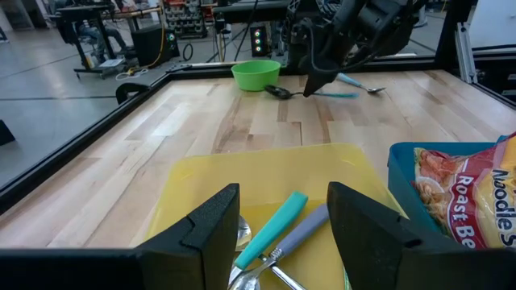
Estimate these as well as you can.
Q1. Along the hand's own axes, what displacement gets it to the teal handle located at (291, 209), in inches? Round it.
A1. 1 inch to the right; 4 inches down; 5 inches forward

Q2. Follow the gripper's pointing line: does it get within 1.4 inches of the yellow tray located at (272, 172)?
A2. No

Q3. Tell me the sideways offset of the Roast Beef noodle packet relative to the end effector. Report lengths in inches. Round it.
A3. 5 inches to the right

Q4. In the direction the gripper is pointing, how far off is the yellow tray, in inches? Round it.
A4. 6 inches

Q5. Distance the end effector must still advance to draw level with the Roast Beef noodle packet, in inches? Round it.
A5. 3 inches

